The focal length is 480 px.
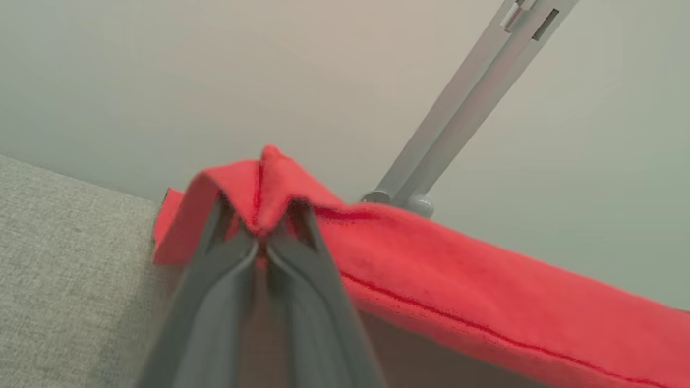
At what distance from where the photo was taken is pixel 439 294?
132mm

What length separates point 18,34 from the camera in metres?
0.42

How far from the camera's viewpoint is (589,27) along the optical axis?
53.9 cm

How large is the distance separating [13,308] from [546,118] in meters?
0.58

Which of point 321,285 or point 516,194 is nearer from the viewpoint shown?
point 321,285

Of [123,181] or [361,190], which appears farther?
[361,190]

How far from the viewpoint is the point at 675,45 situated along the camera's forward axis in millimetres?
568

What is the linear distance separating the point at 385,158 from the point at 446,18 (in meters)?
0.17

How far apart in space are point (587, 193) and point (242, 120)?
45.0 cm

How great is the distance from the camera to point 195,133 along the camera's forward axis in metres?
0.53

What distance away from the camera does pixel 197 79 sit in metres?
0.49

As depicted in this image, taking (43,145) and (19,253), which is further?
(43,145)

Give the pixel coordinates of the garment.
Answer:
(550, 328)

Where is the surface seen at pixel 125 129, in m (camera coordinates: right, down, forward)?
(-0.247, -0.073, 0.509)

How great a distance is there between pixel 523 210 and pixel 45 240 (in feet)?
2.01

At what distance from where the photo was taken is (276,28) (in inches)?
18.66

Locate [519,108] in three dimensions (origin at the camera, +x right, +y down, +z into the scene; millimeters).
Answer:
(194, -99, 588)

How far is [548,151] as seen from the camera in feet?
2.07
